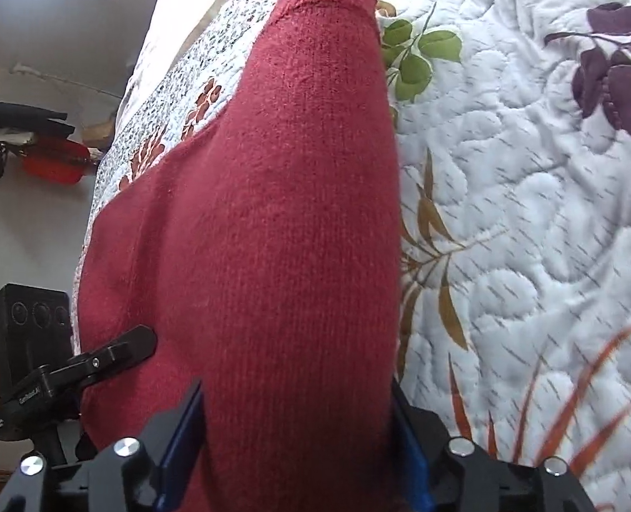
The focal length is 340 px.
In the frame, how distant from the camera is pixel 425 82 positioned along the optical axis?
0.423 ft

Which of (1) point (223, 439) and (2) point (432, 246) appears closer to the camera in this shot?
(1) point (223, 439)

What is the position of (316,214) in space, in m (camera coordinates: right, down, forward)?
(0.000, -0.012, 0.096)

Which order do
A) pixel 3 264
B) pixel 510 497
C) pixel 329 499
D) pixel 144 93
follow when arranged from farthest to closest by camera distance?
pixel 3 264 > pixel 144 93 > pixel 329 499 > pixel 510 497

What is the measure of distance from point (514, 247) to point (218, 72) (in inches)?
13.01

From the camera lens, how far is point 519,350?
3.12 inches

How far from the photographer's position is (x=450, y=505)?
58 millimetres

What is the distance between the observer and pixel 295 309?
89 millimetres

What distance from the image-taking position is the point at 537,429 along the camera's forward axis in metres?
0.07

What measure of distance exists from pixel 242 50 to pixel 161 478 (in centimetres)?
34.1

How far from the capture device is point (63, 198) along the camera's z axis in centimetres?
192.8

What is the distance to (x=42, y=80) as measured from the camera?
1.70m

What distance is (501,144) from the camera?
0.320ft

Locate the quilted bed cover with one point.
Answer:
[571, 213]

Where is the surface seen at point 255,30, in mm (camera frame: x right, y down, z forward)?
(-54, -228, 284)

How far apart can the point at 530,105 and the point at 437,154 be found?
41mm

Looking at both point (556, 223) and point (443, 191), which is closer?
point (556, 223)

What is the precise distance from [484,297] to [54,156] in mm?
2410
